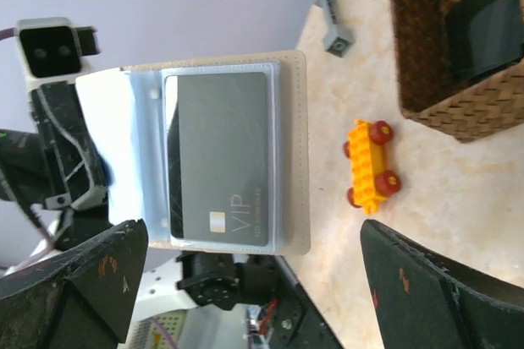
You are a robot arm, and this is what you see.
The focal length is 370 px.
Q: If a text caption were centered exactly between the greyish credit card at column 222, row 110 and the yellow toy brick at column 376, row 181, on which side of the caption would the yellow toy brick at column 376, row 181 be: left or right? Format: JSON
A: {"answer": "right"}
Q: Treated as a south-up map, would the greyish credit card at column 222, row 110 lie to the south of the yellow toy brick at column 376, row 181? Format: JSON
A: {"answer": "yes"}
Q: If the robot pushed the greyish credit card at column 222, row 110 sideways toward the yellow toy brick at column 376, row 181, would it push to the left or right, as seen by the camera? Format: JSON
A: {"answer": "right"}
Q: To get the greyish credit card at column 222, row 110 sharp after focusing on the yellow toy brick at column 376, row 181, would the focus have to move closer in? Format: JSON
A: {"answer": "yes"}
